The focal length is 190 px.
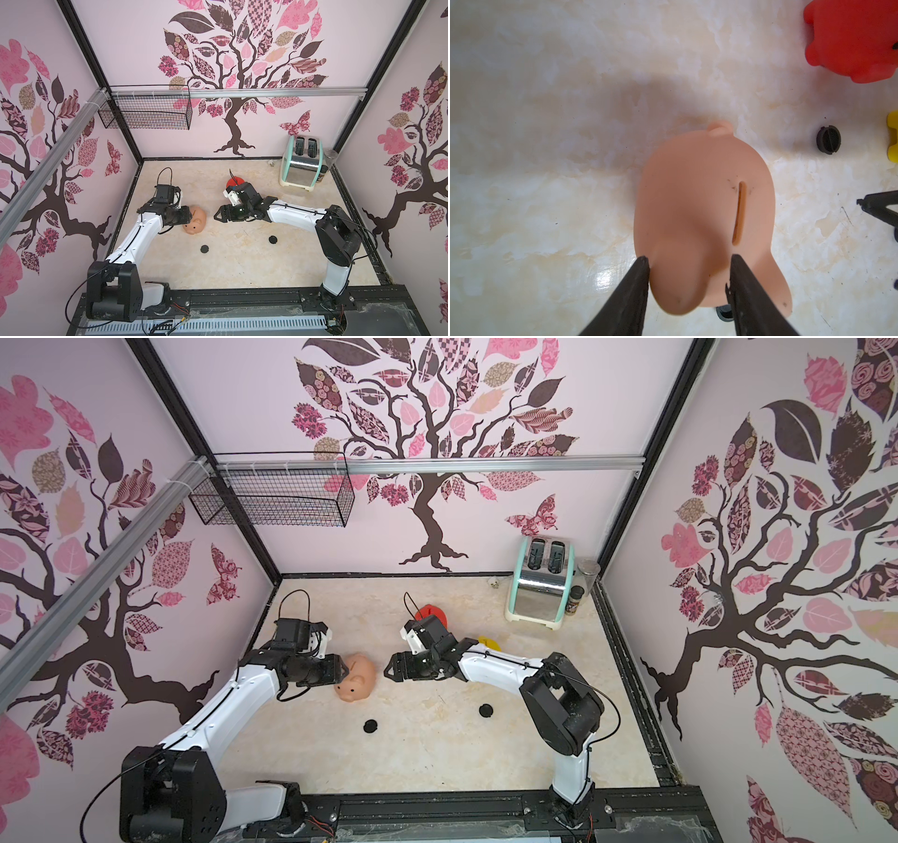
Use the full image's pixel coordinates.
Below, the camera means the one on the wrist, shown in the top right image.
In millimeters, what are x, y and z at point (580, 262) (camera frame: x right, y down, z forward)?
(-85, 81, 183)

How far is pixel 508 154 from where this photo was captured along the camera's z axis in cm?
16.6

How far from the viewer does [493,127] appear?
0.16 m

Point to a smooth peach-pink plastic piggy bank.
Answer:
[705,209]

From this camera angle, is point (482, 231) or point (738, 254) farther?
point (482, 231)

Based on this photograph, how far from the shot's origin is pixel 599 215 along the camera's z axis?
0.18 meters

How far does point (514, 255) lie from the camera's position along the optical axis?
0.17 m

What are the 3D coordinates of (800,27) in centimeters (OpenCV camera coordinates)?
(15.8, -16.5, 21.8)

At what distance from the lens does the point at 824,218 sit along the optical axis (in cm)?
24.1

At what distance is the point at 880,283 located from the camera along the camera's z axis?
0.27 meters

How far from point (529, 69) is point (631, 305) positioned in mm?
188

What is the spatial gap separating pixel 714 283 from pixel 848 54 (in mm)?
240

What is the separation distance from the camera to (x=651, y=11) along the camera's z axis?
0.596 feet

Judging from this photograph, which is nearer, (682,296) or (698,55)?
(682,296)

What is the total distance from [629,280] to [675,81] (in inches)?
6.63

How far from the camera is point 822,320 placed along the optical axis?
24.8 cm

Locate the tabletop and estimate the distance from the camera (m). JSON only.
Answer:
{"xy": [603, 279], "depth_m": 0.187}

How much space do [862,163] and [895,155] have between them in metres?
0.06

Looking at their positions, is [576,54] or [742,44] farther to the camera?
[742,44]
